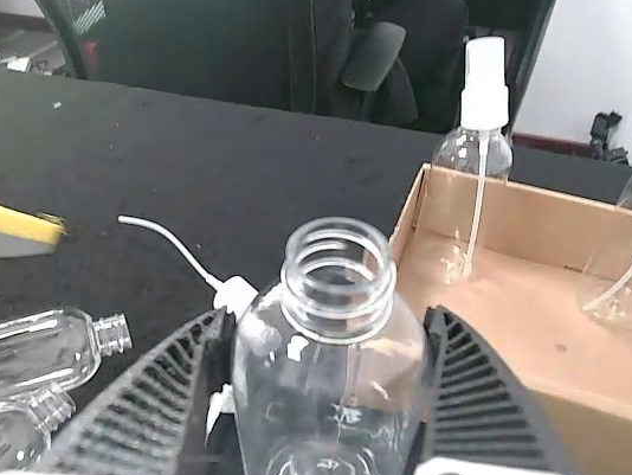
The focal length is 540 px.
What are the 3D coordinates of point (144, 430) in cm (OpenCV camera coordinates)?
(-2.9, 3.2, 8.9)

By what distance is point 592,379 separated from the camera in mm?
299

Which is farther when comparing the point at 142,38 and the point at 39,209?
the point at 142,38

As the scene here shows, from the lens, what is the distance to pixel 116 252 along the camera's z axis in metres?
0.352

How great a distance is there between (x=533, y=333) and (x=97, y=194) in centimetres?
31.1

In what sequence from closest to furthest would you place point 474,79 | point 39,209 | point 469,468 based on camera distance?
point 469,468, point 474,79, point 39,209

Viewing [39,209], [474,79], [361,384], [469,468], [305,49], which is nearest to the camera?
[469,468]

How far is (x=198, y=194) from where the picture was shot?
0.403m

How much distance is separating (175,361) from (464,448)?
56 mm

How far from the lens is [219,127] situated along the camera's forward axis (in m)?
0.475

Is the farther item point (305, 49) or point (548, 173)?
point (305, 49)

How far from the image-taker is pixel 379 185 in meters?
0.419

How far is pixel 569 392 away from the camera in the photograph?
0.230 meters

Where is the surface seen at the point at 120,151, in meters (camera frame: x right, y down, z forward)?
(-0.163, -0.072, 0.441)

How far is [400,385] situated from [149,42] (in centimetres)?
73.6

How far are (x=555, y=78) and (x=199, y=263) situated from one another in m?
1.496

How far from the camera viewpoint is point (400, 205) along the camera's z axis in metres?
0.401

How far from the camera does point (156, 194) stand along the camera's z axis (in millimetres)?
401

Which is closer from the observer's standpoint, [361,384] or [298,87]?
[361,384]

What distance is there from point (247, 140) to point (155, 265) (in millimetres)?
161

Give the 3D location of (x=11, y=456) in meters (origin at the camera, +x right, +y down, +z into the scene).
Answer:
(-0.135, 0.097, 0.235)

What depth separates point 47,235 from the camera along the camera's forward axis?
0.207 meters

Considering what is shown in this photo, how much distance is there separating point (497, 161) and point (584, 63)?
1420mm
